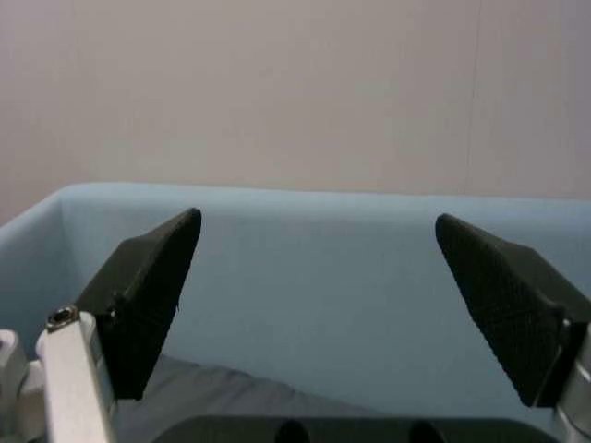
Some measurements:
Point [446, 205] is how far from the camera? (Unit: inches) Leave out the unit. 24.7
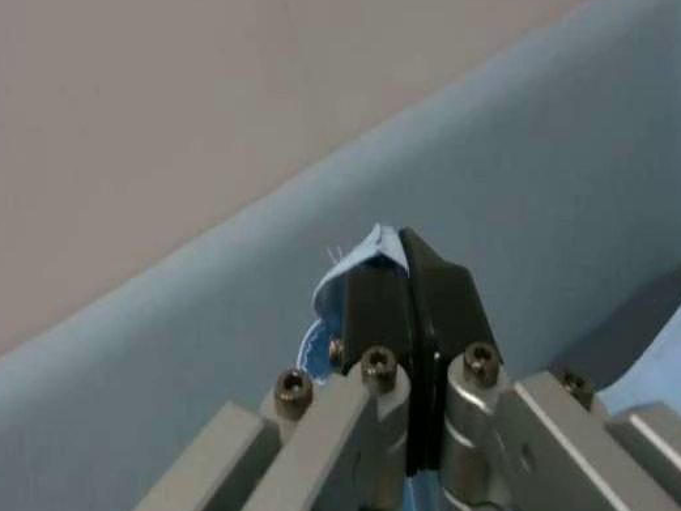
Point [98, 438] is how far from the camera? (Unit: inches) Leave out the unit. 20.6
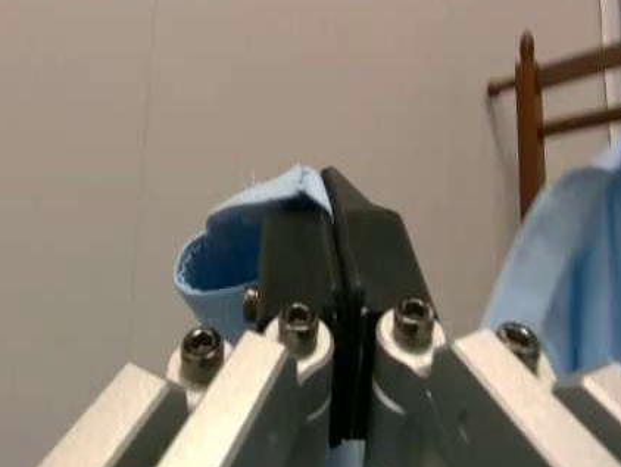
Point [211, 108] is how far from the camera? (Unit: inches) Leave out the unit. 24.4
